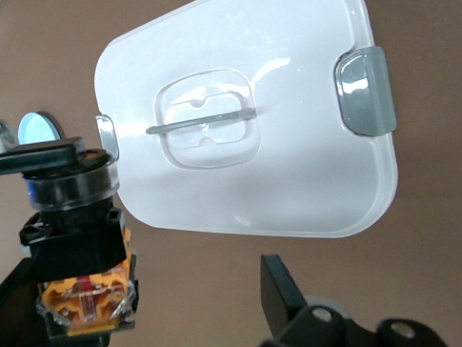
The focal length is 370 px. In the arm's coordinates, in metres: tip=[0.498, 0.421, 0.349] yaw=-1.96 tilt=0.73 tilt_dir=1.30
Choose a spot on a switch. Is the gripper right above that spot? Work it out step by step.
Switch: pixel (81, 264)
Going straight down, the gripper lands at: (316, 163)
Offset right in the picture: about -0.014 m
Offset up in the picture: about 0.007 m, ignoring height (the point only appears below the landing spot because of the viewpoint)
Picture right, in the arm's axes = (cos(yaw), sin(yaw)) = (cos(-1.96), sin(-1.96)) = (-0.379, -0.925)
Picture up, in the arm's axes = (-sin(yaw), cos(yaw)) = (0.925, -0.379)
Move = offset right * picture right + offset up * picture up = -0.014 * (-0.379, -0.925) + 0.007 * (0.925, -0.379) = (0.012, 0.010) m
Target = tip + move = (0.498, 0.421) + (0.012, 0.010) = (0.510, 0.431) m
Length of the move = sqrt(0.012^2 + 0.010^2) = 0.016 m
Lined up (within 0.02 m)? 0.016 < 0.02, so yes
